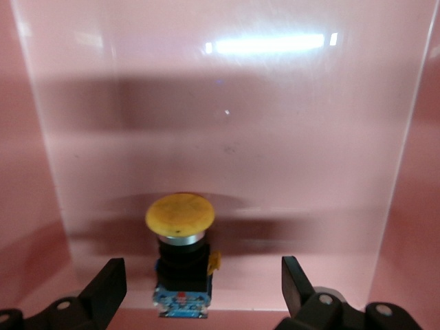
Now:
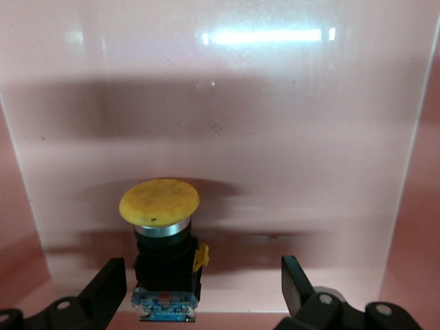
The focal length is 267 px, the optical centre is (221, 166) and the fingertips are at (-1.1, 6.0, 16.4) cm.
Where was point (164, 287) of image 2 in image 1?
[182, 288]
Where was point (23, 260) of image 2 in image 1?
[48, 244]
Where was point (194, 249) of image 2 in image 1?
[208, 254]
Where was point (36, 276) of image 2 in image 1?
[60, 259]
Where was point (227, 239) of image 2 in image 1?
[235, 243]
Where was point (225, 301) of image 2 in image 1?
[233, 300]
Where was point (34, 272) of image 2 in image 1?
[58, 256]
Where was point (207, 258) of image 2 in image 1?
[219, 263]
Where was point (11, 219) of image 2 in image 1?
[40, 206]
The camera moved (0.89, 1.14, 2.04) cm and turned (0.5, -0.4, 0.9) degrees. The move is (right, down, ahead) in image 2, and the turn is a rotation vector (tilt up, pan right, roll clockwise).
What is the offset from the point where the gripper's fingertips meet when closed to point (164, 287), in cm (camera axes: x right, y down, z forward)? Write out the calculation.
Same point in image 1: (182, 288)
Lens distortion: small
Corrected for the turn = (182, 288) rotated by (-0.5, 0.4, -0.9) degrees = (186, 291)
Disparity in x = 186 − 164 = 22 px
Pixels from centre = 186 − 221 = -35 px
Depth = (focal length × move right − pixels from centre × move ahead) / disparity = (267 × 0.89 − (-35) × 2.04) / 22 = (237.63 − (-71.4)) / 22 = 309.03 / 22 = 14.0 cm
Right of the camera = (x − centre x) × depth / focal length = (164 − 221) × 14.0 / 267 = -3.0 cm
Down from the camera = (y − centre y) × depth / focal length = (287 − 166) × 14.0 / 267 = 6.3 cm
Offset = (right, down, depth) − fingertips = (-3.0, 6.3, 14.0) − (-1.1, 6.0, 16.4) = (-1.9, 0.3, -2.4) cm
Would the fingertips close on that exact spot? yes
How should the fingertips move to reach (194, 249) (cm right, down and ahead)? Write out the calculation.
Same point in image 1: (208, 254)
Lens distortion: small
Corrected for the turn = (208, 254) rotated by (-0.5, 0.4, -0.9) degrees = (211, 257)
Disparity in x = 211 − 194 = 17 px
Pixels from centre = 211 − 221 = -10 px
Depth = (focal length × move right − pixels from centre × move ahead) / disparity = (267 × 0.89 − (-10) × 2.04) / 17 = (237.63 − (-20.4)) / 17 = 258.03 / 17 = 15.2 cm
Right of the camera = (x − centre x) × depth / focal length = (194 − 221) × 15.2 / 267 = -1.5 cm
Down from the camera = (y − centre y) × depth / focal length = (249 − 166) × 15.2 / 267 = 4.7 cm
Offset = (right, down, depth) − fingertips = (-1.5, 4.7, 15.2) − (-1.1, 6.0, 16.4) = (-0.4, -1.3, -1.2) cm
Would the fingertips close on that exact spot? maybe
